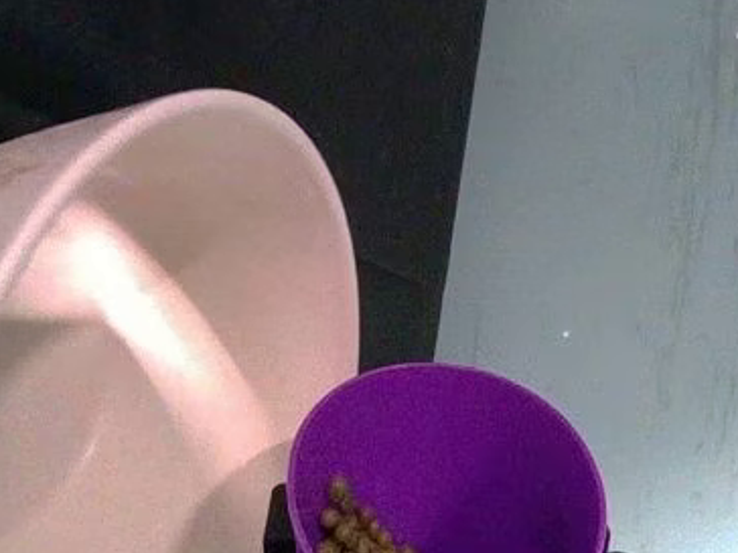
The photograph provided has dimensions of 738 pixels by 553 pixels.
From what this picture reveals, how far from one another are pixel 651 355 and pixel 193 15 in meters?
0.619

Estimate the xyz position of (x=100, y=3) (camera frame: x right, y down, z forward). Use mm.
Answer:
(-74, -76, 215)

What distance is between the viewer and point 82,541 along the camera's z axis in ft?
0.672

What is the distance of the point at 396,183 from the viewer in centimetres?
44.2

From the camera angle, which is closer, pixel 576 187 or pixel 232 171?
pixel 232 171

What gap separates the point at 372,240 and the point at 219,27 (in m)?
0.171

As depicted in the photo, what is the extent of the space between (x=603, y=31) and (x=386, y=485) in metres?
0.754

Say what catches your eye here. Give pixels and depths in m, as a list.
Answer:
- bowl [193, 258]: 0.209 m

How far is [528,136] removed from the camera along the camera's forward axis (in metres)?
0.833

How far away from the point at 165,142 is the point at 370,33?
0.258m

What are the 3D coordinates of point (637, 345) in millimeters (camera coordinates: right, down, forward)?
(256, 65, 765)

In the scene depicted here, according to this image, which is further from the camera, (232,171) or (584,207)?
(584,207)

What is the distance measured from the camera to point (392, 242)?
0.445m

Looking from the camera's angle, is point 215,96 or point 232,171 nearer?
point 215,96

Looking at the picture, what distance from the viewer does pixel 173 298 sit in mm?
217

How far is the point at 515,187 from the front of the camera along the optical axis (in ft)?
2.724

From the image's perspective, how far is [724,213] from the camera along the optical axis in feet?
2.464

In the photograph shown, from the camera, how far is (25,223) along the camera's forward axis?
4.18 inches
